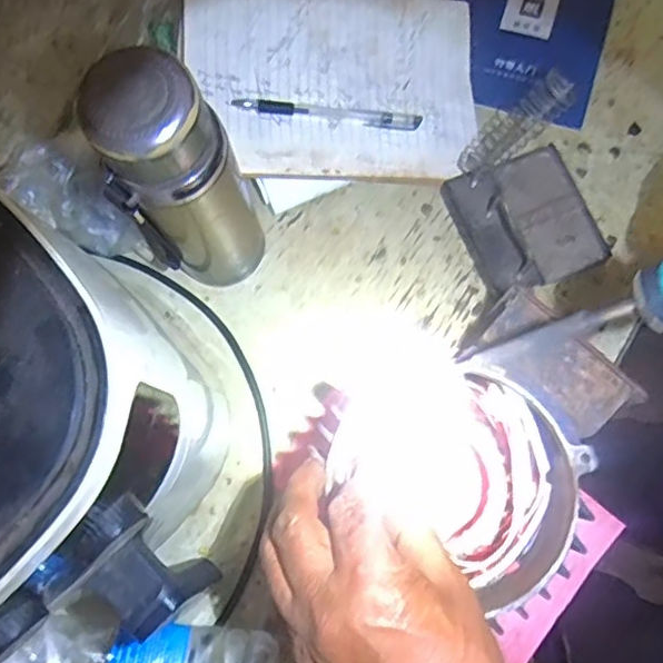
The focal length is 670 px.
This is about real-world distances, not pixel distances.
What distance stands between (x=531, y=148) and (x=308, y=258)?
21.8 centimetres

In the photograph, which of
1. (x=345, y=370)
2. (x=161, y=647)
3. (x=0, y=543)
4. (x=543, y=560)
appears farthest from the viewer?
(x=345, y=370)

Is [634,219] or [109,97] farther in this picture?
[634,219]

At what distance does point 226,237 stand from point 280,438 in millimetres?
165

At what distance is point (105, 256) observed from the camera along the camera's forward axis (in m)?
0.56

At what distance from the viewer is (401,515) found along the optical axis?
52.1cm

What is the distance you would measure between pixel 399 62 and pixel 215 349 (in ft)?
0.96

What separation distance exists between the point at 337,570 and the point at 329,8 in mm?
457

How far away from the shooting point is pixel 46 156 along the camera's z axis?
50.4 cm

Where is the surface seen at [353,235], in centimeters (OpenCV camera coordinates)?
(1.9, -8.3, 57.1)

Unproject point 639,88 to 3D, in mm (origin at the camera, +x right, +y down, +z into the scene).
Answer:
(264, -209, 572)

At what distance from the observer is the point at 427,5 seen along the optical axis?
57.5 cm

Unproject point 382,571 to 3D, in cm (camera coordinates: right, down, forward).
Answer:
(2.2, 10.5, 29.5)

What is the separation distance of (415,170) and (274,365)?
20.1 centimetres

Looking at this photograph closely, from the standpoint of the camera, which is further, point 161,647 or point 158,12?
point 158,12

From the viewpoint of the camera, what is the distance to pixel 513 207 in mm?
569

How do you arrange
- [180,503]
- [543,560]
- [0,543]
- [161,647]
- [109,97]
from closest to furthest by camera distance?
1. [0,543]
2. [109,97]
3. [543,560]
4. [161,647]
5. [180,503]

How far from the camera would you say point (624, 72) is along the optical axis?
57.9 centimetres

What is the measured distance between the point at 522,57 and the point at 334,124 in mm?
186

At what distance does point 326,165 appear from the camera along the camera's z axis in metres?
0.54

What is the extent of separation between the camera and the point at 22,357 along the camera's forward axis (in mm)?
280

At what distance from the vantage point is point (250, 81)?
0.54m

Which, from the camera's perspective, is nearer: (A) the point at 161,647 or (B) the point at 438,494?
(A) the point at 161,647
